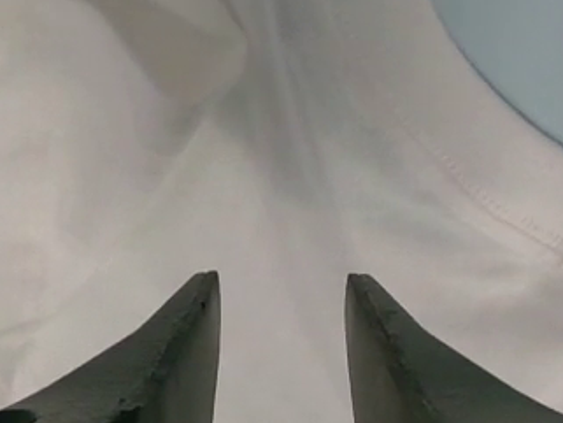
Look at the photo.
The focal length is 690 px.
Comparing pixel x=363, y=9 with pixel x=423, y=279, the nearer to the camera is pixel x=363, y=9.
The camera is separated from pixel x=11, y=104 by 21.0 centimeters.
Pixel x=11, y=104 lies at a distance from pixel x=441, y=111 of about 13.0 centimeters.
The distance separating pixel x=423, y=279 and pixel x=544, y=271 is roughly 3.5 centimeters.
The estimated distance from pixel x=363, y=9 to pixel x=470, y=199 is 5.9 centimeters.
